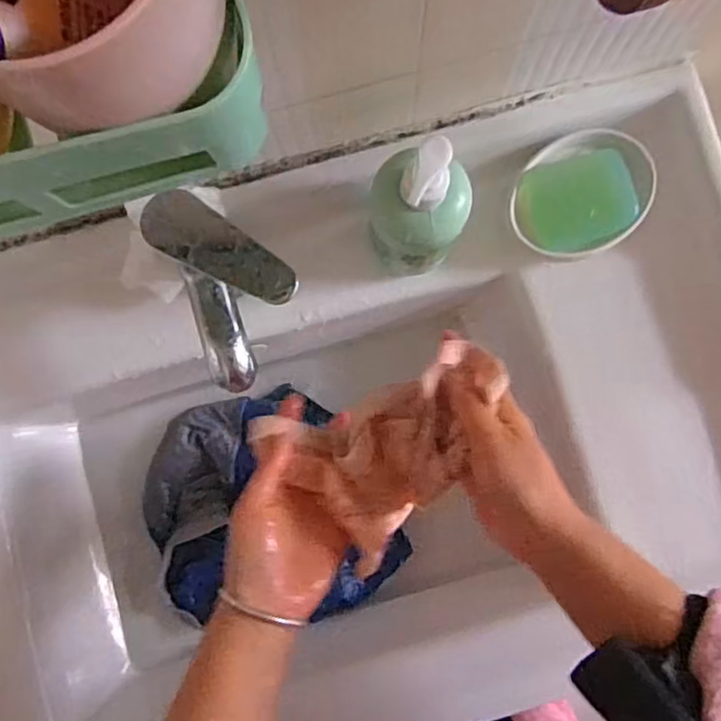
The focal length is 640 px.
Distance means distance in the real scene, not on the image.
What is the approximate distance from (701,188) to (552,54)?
0.167 metres

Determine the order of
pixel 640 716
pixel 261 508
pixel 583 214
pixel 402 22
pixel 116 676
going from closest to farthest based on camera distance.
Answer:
pixel 640 716
pixel 402 22
pixel 261 508
pixel 583 214
pixel 116 676

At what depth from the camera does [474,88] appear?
481 millimetres

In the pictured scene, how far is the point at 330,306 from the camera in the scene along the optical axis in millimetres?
554

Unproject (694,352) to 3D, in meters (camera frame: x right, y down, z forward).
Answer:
(0.274, -0.006, 0.526)

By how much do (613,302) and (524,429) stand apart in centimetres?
18.2

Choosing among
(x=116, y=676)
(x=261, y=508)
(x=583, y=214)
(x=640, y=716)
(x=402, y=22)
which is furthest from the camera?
(x=116, y=676)

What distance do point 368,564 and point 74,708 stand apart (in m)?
0.302

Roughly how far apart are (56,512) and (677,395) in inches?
21.63

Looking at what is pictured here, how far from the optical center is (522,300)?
0.553 m

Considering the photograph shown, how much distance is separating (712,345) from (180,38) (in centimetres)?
49.2

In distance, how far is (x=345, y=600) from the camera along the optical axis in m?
0.604

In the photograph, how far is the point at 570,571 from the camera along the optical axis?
379mm

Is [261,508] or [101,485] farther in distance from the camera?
[101,485]

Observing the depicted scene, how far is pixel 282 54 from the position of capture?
0.375 m

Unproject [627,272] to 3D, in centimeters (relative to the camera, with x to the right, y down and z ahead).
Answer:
(22.1, -7.3, 53.0)

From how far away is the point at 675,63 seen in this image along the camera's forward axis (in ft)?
1.720

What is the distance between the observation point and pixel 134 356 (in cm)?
54.8

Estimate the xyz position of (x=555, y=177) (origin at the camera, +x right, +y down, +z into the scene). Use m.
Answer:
(0.156, -0.147, 0.513)

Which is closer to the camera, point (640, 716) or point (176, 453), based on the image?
point (640, 716)

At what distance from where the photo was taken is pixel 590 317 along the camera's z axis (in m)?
0.535

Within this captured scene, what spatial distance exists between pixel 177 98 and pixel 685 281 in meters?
0.469

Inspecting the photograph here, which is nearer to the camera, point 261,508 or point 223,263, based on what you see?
point 223,263
